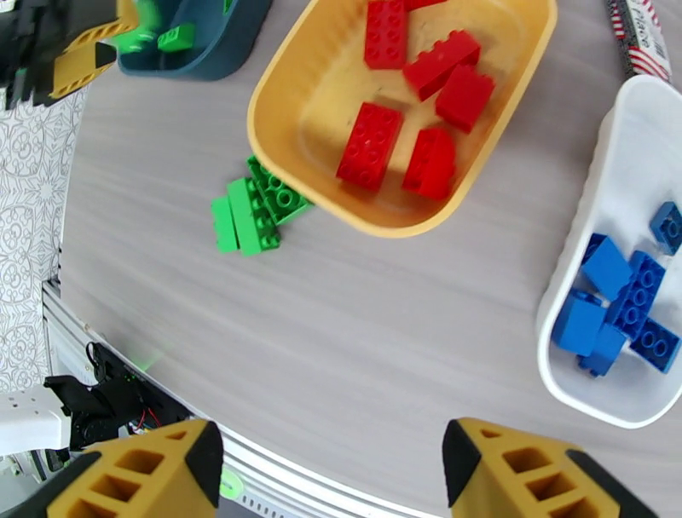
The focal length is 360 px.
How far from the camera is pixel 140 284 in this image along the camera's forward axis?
1.257 ft

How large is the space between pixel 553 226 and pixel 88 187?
0.555 m

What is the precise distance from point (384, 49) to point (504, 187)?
0.467 ft

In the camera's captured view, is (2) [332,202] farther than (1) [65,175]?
No

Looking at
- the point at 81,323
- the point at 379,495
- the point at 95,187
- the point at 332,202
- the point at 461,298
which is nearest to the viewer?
the point at 332,202

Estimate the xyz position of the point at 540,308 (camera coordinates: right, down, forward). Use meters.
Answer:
(0.152, 0.034, 0.238)

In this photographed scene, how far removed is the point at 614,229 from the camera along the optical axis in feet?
0.714

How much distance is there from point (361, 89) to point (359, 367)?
0.236m

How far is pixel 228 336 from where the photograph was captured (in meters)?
0.345

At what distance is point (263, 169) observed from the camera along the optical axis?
0.945ft

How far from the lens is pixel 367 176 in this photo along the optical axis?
0.257 metres

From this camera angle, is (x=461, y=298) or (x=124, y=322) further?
(x=124, y=322)

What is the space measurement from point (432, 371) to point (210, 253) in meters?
0.234

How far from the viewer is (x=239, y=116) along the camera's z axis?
0.314 meters

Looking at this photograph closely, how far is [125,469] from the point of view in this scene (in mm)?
60

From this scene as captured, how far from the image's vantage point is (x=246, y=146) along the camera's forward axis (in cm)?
31.4

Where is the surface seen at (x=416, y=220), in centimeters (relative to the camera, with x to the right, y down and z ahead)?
(5.4, -3.0, 24.7)

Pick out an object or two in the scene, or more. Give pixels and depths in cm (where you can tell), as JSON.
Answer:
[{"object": "table", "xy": [383, 342], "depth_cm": 29.4}, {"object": "white tray", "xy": [587, 195]}, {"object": "yellow tray", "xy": [281, 146], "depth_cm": 26.7}]
